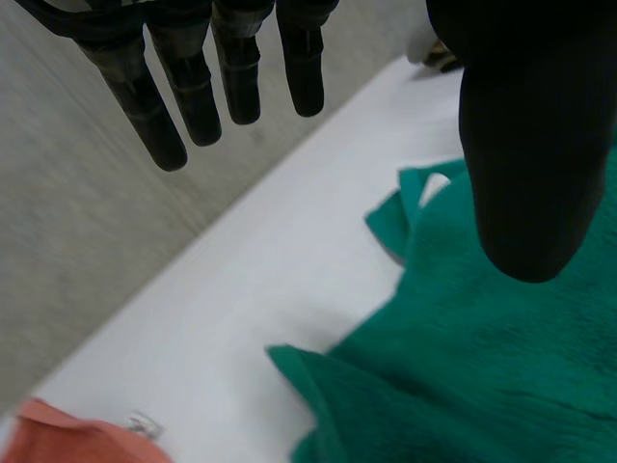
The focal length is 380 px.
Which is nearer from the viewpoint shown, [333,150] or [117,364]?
[117,364]

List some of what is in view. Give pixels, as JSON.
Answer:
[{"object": "green towel", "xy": [482, 329]}]

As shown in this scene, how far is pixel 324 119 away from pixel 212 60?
26.5cm

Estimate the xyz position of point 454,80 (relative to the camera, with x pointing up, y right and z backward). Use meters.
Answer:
(0.240, 0.226, -0.585)

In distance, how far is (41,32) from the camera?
1.759 ft

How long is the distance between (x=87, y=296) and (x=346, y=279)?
0.469 meters

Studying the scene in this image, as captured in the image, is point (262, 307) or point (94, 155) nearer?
point (262, 307)

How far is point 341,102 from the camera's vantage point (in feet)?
2.798

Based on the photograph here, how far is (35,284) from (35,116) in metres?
0.247

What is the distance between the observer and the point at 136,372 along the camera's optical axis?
440 millimetres

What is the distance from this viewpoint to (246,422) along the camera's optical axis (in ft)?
0.954

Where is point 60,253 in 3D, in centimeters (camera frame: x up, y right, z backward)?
(-2.8, -38.3, -57.7)

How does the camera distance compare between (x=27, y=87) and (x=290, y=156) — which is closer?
(x=27, y=87)

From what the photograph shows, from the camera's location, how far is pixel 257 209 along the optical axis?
630 millimetres

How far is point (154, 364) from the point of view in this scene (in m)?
0.431

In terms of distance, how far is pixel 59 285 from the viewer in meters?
0.580

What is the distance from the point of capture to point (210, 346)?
15.51 inches

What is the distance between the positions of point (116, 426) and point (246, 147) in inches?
20.85
